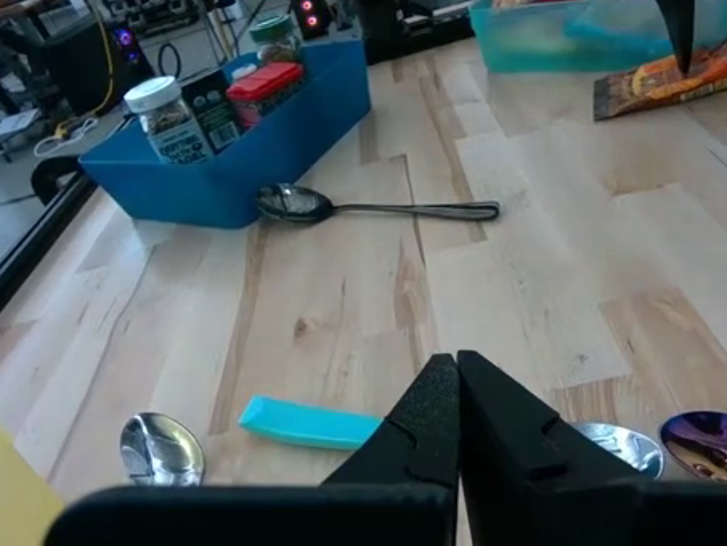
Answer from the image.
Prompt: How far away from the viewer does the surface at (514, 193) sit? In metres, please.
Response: Approx. 0.379 m

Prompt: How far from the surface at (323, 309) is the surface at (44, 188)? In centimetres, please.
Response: Approx. 46.6 cm

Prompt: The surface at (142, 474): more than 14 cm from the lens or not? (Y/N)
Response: Y

